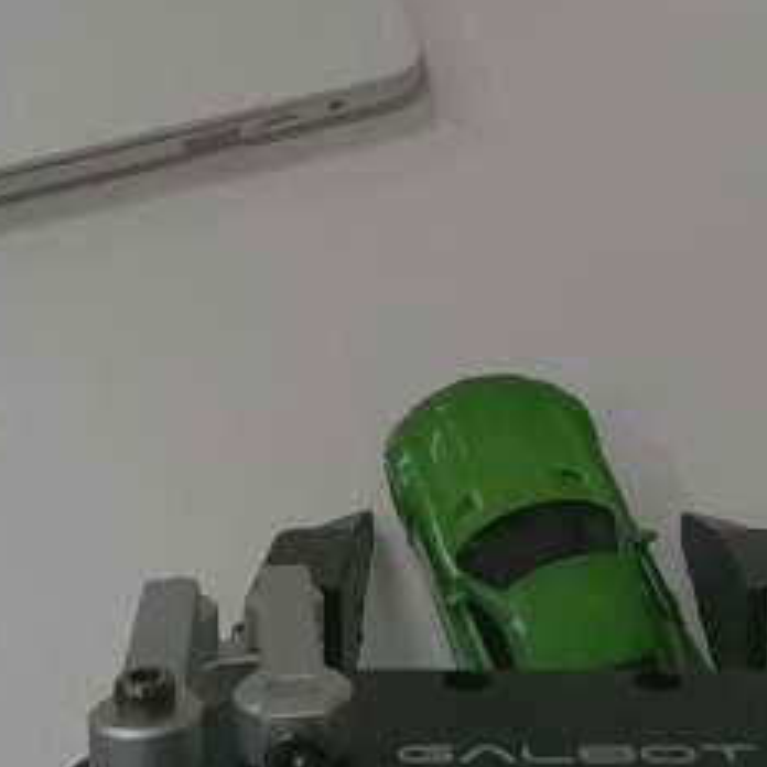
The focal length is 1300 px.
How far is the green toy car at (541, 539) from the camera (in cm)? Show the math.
Physical span ≈ 3.5 cm
Edge pixels: (434, 584), (627, 504)
Apparent span = √((627 - 434)² + (584 - 504)²) = 209 px
Depth = focal length · physical span / apparent span = 1300 · 3.5 / 209 = 21.8 cm
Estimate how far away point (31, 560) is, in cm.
22.6
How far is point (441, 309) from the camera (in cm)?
26.1
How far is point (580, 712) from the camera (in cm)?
13.2
